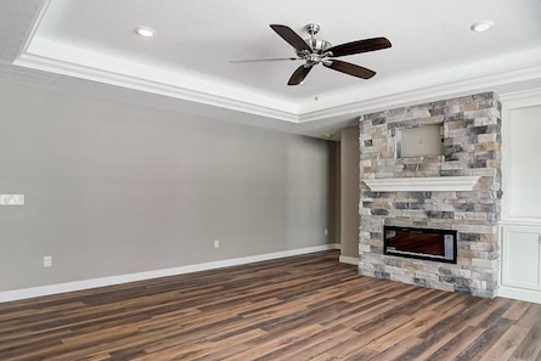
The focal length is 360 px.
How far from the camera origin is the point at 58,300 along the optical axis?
14.6ft

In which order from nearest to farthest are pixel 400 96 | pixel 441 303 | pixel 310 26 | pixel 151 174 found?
1. pixel 310 26
2. pixel 441 303
3. pixel 400 96
4. pixel 151 174

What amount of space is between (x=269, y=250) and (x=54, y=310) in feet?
12.2

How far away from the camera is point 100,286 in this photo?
16.7 ft

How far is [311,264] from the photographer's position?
21.0 ft

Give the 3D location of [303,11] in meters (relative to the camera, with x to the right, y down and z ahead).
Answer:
(0.30, -1.46, 3.08)

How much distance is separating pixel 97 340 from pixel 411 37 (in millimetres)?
4054

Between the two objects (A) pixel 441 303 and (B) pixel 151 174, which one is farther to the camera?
(B) pixel 151 174

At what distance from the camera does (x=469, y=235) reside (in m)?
4.32

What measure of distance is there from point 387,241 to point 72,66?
460 centimetres

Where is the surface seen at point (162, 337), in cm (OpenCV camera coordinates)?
(-93, 138, 324)

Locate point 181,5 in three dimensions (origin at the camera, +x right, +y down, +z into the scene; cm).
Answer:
(-73, -147, 311)

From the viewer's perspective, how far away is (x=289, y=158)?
740cm

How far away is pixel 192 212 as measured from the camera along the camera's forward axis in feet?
19.7

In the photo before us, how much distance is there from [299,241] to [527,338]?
4.94m

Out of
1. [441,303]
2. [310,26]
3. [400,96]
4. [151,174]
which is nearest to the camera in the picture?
[310,26]

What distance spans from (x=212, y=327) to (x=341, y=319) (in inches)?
49.9

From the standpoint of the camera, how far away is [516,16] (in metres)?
2.95

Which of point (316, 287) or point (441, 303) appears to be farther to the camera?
point (316, 287)

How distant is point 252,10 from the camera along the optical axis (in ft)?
10.2

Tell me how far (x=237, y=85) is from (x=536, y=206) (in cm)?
435

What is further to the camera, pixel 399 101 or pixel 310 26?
pixel 399 101

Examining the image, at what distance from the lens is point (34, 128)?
476 centimetres
